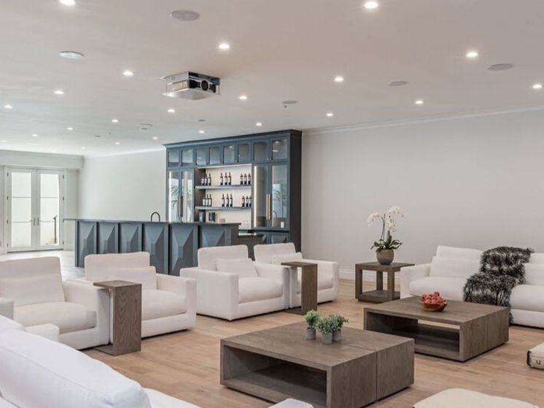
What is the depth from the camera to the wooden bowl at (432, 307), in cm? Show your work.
Opposite edges: (422, 307), (446, 306)
Physical span across the view ≈ 22.1 cm
Span in pixels = √((446 - 422)² + (307 - 306)²) = 24 px
Focal length ≈ 550 px
Distance from the camera = focal length × physical span / span in pixels = 550 × 22.1 / 24 = 506.5 cm
